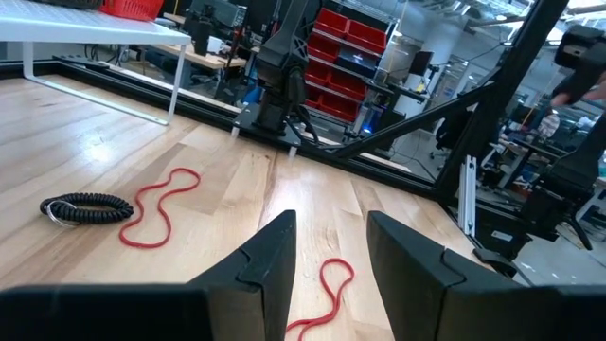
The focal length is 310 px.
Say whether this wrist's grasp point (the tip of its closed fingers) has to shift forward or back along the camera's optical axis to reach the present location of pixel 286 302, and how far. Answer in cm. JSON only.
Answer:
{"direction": "back", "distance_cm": 2.3}

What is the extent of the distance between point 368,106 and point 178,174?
359.7cm

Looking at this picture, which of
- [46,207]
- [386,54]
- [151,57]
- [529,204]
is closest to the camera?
[46,207]

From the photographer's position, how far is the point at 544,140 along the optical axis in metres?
3.587

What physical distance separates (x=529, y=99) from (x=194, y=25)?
4090 mm

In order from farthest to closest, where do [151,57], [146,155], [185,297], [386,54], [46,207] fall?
[386,54]
[151,57]
[146,155]
[46,207]
[185,297]

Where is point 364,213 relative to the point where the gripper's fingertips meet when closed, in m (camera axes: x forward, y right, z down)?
(0.329, 0.073, 0.039)

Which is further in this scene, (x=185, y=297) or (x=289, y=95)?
(x=289, y=95)

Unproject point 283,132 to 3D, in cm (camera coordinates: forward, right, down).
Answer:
(56.8, -4.1, -7.6)

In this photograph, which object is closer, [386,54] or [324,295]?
[324,295]

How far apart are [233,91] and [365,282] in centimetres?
180.7

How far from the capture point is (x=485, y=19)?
12.236ft

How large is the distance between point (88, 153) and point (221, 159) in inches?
6.15

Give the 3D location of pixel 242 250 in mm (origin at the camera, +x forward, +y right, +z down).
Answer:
(75, -15, 19)

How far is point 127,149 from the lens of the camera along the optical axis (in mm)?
365

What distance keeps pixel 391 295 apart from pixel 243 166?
0.375m

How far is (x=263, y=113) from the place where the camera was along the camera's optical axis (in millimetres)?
547

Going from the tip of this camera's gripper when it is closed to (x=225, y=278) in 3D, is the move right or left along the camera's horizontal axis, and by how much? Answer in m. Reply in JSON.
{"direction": "left", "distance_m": 0.026}

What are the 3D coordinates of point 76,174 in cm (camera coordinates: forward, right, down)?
(28.9, -21.9, 0.1)

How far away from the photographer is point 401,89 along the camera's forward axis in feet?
11.293

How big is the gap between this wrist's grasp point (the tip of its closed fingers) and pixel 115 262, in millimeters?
186

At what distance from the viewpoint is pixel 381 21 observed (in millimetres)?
3604

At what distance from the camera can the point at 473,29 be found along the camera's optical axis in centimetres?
380.5

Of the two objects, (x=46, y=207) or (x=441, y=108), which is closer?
(x=46, y=207)

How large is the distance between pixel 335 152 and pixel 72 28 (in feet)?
1.403

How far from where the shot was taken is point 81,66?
1.716 ft

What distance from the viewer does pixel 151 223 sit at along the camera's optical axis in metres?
0.267
